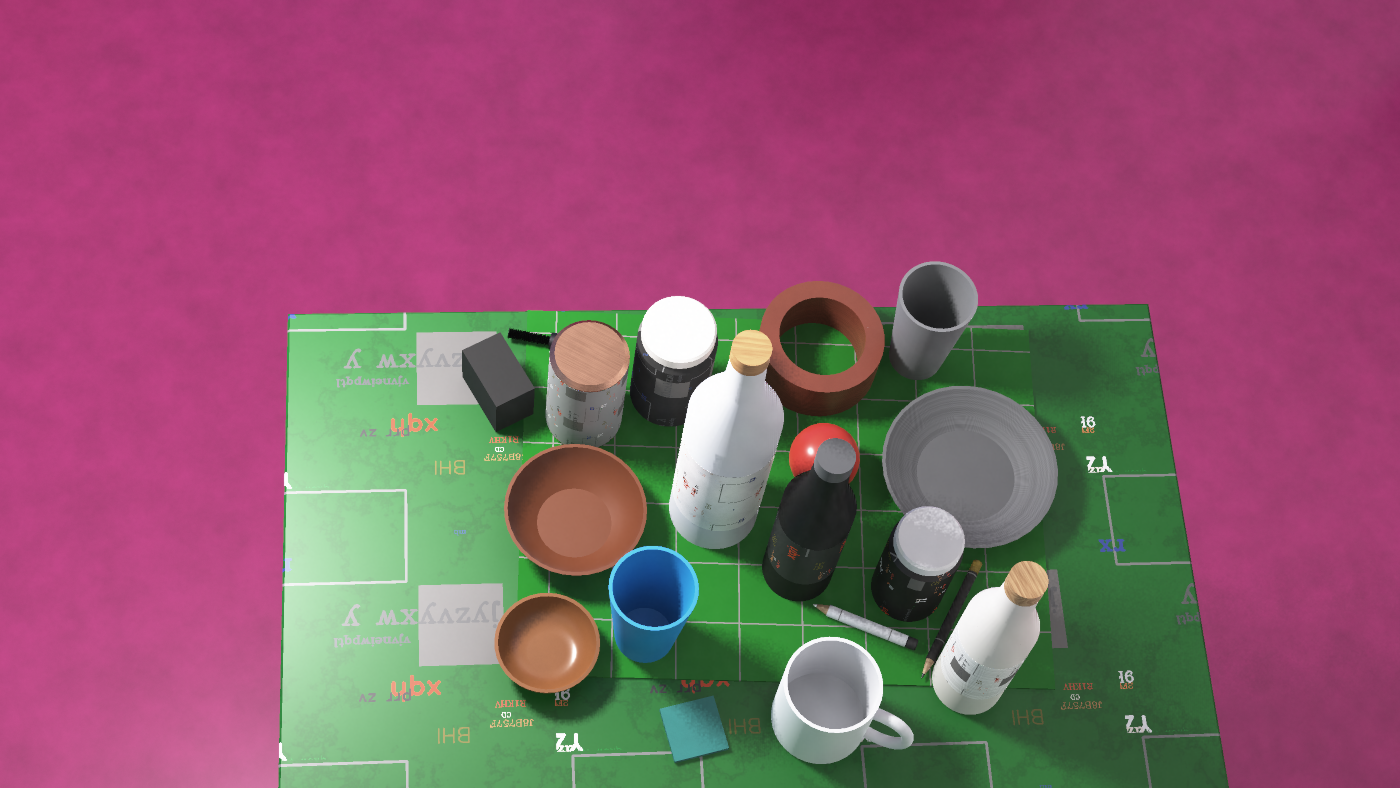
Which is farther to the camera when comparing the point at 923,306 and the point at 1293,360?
the point at 1293,360

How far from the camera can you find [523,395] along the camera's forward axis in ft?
6.258

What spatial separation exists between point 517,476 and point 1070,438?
1.615 feet

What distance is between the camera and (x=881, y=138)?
125.20 inches

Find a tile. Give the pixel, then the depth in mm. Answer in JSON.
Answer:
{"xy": [694, 729], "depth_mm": 1839}

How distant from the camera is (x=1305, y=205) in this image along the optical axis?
10.483 feet

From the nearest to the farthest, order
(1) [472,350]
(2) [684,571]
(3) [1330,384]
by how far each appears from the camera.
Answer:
(2) [684,571] → (1) [472,350] → (3) [1330,384]

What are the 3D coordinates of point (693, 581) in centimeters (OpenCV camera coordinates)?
(-0.5, 14.9, 178.5)

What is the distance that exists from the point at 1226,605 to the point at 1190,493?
6.29 inches

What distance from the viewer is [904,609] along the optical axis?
73.61 inches

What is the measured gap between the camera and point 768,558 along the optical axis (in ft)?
6.144

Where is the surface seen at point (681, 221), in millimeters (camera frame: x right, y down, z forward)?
(-25, -237, 3091)

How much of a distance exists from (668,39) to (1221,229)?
0.827m

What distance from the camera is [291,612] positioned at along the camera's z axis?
6.091 feet

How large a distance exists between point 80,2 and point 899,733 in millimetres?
1898

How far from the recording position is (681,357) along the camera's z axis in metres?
1.849

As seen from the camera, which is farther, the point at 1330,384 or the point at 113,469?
the point at 1330,384

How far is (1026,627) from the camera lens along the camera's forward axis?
172.4cm
